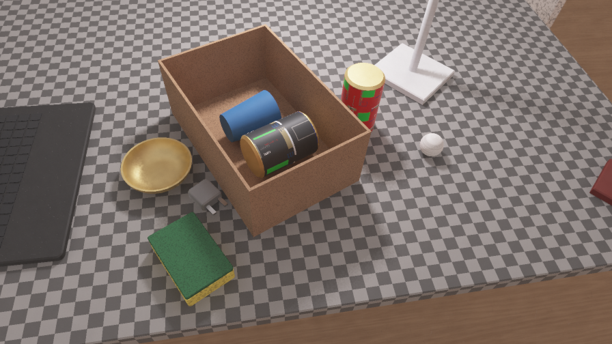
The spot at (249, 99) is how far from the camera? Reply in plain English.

Looking through the camera, the spot at (249, 99) is about 729 mm away.

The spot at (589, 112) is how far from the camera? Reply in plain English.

Looking through the camera, the spot at (589, 112) is about 846 mm away.

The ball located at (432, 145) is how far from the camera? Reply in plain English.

Looking through the camera, the ball located at (432, 145) is about 730 mm away.

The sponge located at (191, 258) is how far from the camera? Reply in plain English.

Looking through the camera, the sponge located at (191, 258) is about 588 mm away.

